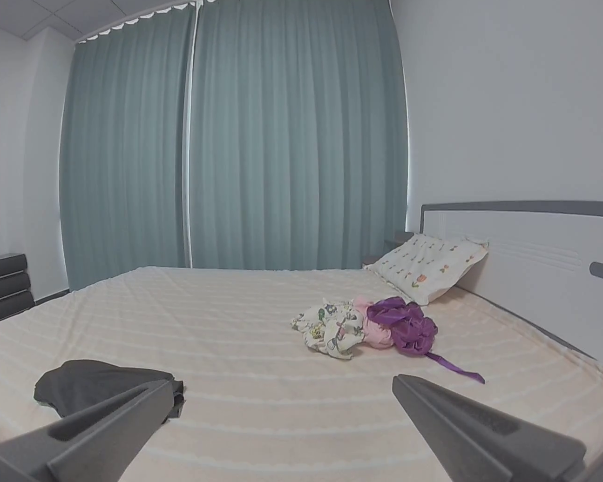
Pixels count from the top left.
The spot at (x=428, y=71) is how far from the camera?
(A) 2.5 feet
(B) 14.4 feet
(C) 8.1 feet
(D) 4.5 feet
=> D
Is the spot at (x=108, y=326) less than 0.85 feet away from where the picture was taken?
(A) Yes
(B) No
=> B
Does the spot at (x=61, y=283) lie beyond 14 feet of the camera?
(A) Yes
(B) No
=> B
